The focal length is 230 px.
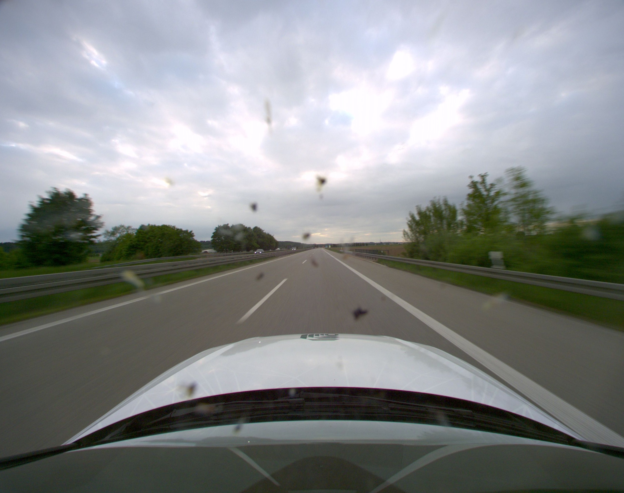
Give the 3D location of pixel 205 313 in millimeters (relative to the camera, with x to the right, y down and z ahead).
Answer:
(-2617, 1597, 5493)

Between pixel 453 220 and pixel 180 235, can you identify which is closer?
pixel 453 220

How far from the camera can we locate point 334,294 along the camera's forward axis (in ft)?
24.8

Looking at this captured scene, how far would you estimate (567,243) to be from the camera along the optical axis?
778 centimetres

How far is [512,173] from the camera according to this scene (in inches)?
433

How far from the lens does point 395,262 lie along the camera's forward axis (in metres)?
17.6

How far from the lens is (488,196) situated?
23416 millimetres

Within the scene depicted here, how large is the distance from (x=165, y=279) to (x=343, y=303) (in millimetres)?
8799

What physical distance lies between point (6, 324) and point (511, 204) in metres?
17.6

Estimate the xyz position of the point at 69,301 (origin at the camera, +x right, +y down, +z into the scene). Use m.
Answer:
(-7.00, 1.56, 6.63)

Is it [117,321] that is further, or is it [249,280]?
[249,280]

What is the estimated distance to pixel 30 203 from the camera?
25580 millimetres

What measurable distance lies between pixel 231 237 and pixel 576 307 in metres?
77.1

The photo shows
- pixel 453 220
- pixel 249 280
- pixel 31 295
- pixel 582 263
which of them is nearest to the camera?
pixel 31 295

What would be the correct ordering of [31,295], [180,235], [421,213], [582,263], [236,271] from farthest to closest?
[180,235] → [421,213] → [236,271] → [582,263] → [31,295]

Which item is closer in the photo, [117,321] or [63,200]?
[117,321]

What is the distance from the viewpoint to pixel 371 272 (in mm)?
13780

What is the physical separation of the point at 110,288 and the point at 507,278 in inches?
517

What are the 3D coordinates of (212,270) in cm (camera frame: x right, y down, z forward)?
(-672, 160, 1513)

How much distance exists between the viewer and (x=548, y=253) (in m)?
8.38

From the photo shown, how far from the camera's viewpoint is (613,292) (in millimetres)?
4517

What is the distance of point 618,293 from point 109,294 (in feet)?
43.1

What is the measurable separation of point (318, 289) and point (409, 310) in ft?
12.2
